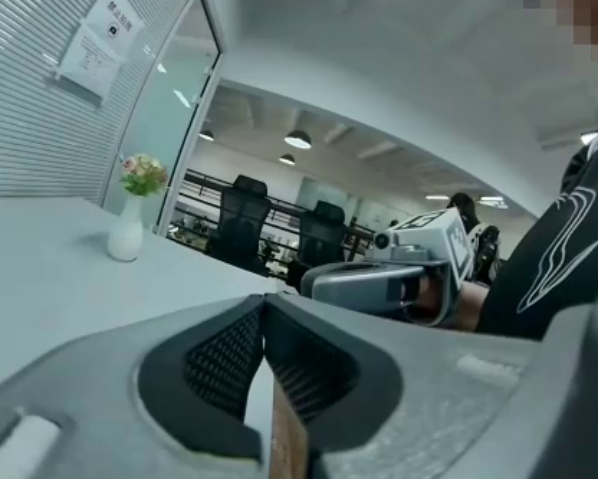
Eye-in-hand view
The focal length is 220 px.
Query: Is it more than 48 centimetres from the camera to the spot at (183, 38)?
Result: yep
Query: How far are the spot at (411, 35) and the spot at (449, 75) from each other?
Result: 78 centimetres
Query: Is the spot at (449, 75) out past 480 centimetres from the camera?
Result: nope
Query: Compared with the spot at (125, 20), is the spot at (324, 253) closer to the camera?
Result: nope
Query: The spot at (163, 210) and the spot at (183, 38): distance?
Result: 166 centimetres
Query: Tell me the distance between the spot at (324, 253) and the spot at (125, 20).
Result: 232 centimetres
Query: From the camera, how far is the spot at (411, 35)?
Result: 202 centimetres
